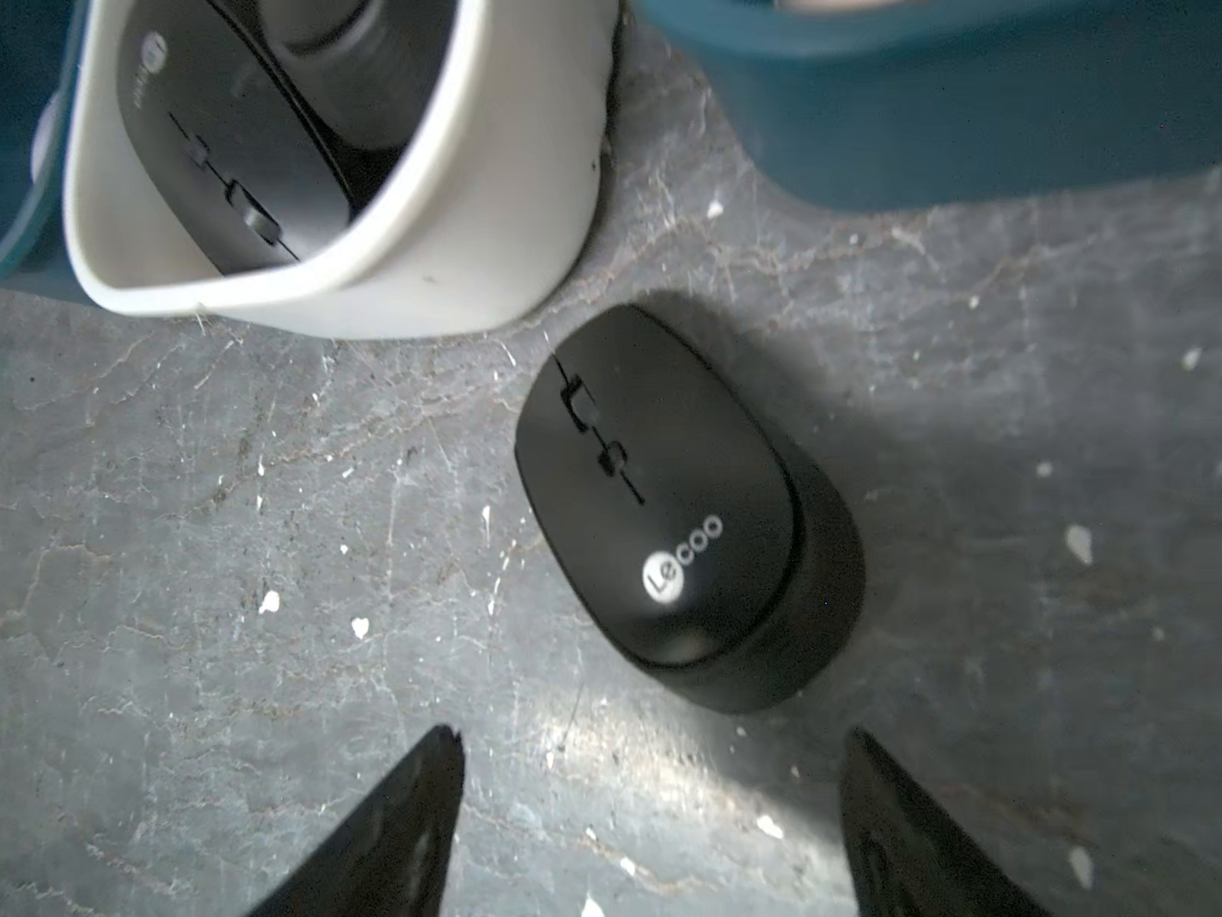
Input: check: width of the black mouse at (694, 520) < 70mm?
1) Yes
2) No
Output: 1)
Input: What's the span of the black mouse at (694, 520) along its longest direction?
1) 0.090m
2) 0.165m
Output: 1)
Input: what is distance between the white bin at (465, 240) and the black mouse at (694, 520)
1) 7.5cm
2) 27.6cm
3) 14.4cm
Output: 1)
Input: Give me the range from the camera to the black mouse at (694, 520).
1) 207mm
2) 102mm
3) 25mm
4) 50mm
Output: 2)
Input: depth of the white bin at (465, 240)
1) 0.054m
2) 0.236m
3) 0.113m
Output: 3)
